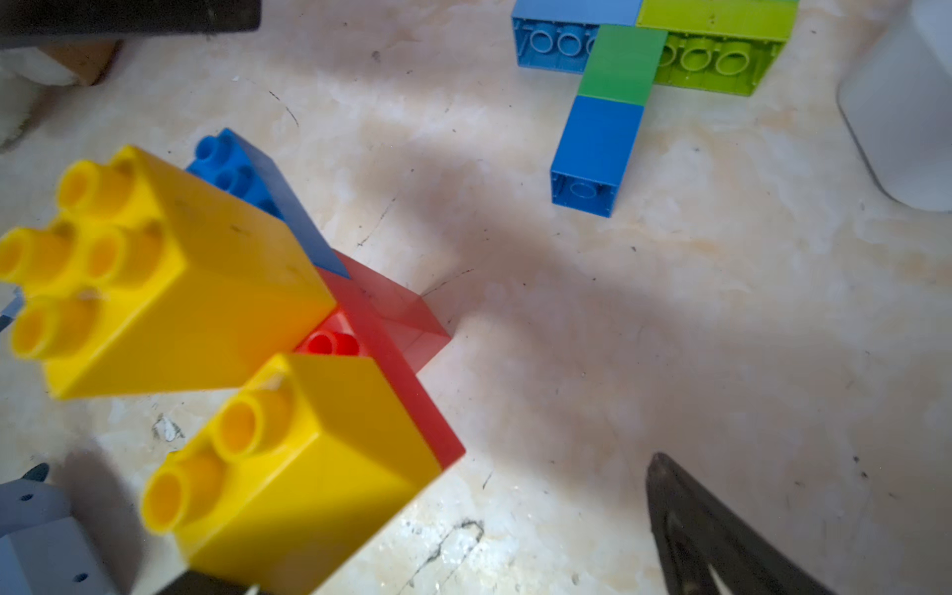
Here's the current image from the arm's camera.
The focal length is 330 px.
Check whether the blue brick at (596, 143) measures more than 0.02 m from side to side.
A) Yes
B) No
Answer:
A)
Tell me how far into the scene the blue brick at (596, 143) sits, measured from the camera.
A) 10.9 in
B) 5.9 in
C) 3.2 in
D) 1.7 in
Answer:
B)
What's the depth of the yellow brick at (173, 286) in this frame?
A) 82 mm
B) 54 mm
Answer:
B)
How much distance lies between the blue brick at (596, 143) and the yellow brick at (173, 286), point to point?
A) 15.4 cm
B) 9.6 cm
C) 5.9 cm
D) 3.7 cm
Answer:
A)
